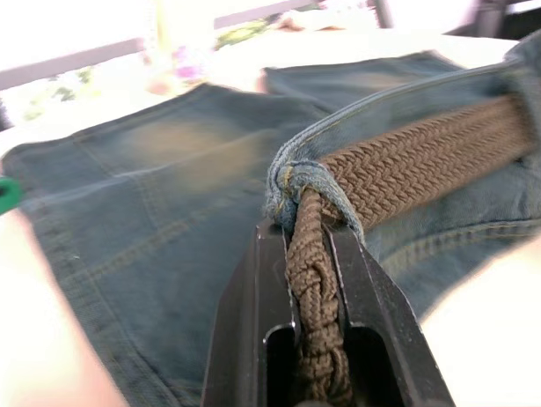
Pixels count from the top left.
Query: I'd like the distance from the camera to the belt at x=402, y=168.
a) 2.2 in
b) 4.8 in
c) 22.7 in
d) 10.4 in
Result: b
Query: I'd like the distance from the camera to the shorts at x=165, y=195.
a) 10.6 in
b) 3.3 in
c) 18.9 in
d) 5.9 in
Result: a
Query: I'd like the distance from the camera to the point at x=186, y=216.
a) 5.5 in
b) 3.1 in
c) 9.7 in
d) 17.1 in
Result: c
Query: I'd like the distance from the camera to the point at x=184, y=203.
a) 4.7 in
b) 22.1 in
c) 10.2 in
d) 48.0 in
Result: c
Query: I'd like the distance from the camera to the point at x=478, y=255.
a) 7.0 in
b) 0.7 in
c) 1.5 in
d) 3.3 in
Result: a
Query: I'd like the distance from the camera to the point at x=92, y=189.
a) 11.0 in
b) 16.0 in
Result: a
